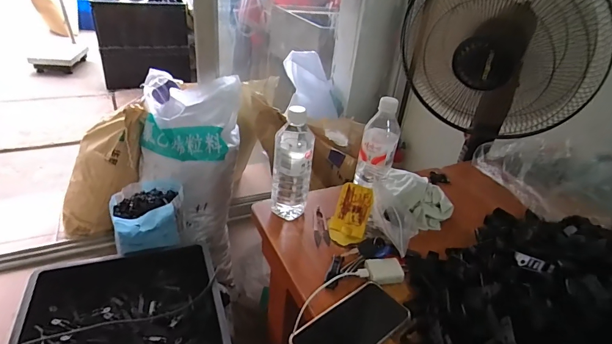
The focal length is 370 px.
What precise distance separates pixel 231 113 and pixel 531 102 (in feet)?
2.78

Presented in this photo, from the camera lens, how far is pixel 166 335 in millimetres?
836

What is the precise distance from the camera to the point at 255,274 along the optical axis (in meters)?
1.15

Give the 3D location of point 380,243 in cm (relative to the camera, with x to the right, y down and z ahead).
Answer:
(12.9, 12.3, 64.0)

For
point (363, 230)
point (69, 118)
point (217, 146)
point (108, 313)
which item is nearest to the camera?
point (363, 230)

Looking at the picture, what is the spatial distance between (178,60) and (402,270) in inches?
96.23

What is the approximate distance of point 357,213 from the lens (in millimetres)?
657

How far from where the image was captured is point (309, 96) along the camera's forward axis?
69.16 inches

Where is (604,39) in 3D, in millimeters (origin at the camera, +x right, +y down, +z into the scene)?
(533, -236, 663)

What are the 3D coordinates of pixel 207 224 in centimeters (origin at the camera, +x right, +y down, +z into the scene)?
(-32.9, 17.6, 124.0)

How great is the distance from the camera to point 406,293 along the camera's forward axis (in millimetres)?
573

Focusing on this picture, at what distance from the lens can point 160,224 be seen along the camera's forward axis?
39.17 inches

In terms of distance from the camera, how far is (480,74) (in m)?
0.80

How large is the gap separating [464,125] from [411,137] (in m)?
0.72

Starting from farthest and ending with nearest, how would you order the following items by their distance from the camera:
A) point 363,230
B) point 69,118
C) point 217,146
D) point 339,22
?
point 69,118
point 339,22
point 217,146
point 363,230

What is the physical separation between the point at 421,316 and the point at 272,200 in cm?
33.4

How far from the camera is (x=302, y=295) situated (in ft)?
1.82

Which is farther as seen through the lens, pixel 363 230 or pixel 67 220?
pixel 67 220

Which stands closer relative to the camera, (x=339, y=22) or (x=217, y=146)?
(x=217, y=146)

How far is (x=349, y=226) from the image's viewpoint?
664 millimetres

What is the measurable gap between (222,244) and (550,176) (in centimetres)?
101.0

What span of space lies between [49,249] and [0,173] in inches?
29.48

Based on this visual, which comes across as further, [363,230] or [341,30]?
[341,30]
